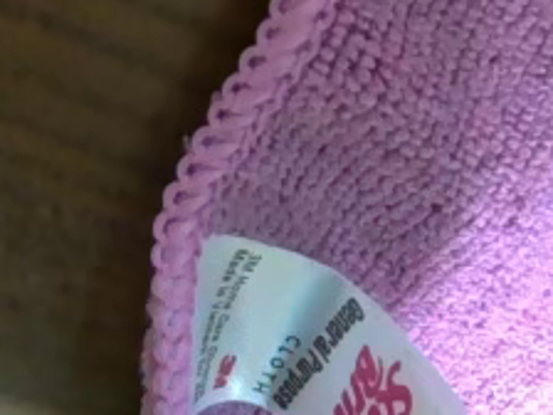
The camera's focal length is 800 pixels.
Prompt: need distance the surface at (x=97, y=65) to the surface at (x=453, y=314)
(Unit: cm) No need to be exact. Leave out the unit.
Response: 5

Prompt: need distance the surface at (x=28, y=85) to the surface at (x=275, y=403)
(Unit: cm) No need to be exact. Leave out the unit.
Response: 5

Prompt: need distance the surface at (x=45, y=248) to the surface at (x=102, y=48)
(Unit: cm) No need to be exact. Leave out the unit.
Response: 2

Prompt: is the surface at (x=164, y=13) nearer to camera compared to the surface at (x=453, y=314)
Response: yes

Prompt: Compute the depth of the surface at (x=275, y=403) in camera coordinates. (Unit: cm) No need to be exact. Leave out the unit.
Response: 10

